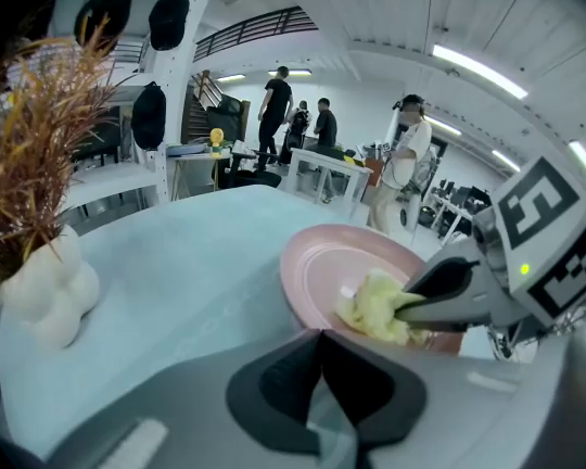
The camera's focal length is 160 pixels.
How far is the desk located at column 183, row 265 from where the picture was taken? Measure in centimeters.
19
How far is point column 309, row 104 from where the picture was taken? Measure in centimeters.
344
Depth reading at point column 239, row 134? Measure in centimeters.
151
